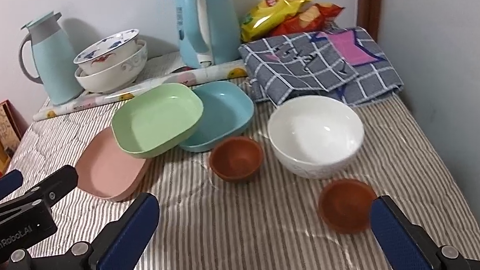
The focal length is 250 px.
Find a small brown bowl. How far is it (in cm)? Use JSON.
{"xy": [237, 158], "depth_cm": 35.2}
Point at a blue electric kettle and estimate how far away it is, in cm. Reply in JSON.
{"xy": [207, 24], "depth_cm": 46.7}
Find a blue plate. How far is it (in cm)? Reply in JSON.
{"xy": [228, 115], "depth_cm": 42.0}
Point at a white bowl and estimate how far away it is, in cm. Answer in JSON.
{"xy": [315, 134], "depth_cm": 35.5}
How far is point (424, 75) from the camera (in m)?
0.49
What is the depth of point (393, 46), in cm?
59.4
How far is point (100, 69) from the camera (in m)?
0.46
